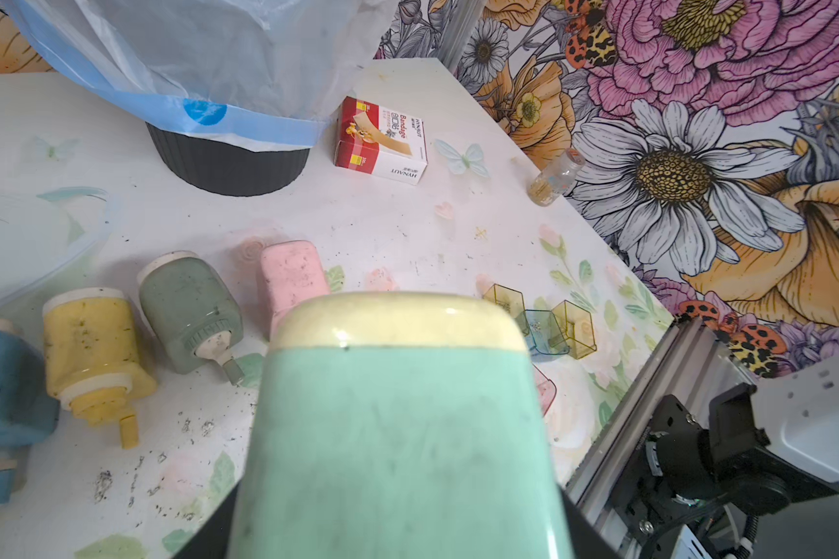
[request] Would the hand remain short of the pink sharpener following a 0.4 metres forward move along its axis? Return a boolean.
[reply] False
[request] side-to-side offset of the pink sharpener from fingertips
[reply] 0.096 metres left.
